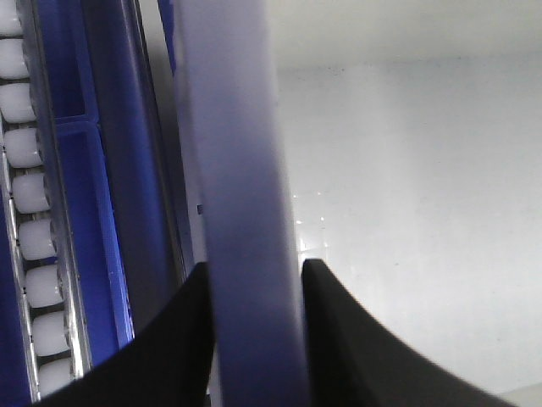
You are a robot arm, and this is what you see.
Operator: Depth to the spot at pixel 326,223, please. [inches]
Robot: 11.4 in from the camera.
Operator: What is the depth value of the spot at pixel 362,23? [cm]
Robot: Somewhere near 23.6 cm.
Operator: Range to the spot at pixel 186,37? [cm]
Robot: Looks like 8.3 cm.
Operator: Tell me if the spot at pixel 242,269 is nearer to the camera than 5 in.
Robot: Yes
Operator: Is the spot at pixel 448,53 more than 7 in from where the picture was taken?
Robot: Yes
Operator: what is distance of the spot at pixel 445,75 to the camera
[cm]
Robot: Approximately 31.1 cm.
